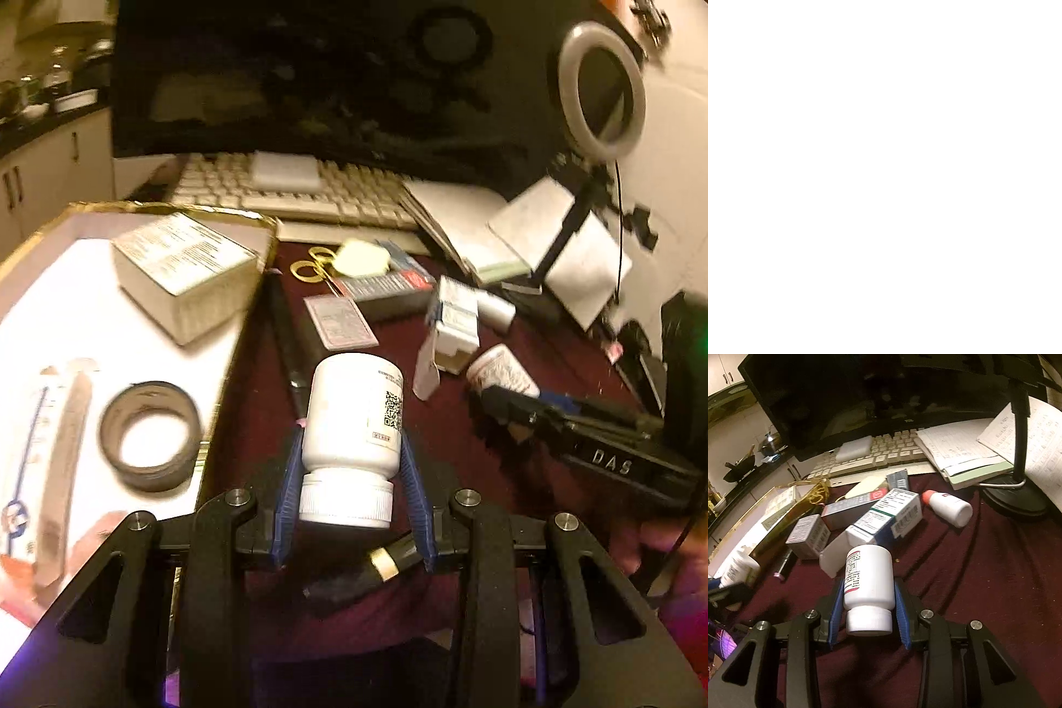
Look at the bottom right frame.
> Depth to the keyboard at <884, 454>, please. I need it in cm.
approximately 30 centimeters
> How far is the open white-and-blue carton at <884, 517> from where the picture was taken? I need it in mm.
approximately 155 millimeters
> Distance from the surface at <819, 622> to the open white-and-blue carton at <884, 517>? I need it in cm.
approximately 11 centimeters
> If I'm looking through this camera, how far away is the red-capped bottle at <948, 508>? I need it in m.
approximately 0.16 meters
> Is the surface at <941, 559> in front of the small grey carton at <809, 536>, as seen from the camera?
yes
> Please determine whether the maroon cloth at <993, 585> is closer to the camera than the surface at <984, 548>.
yes
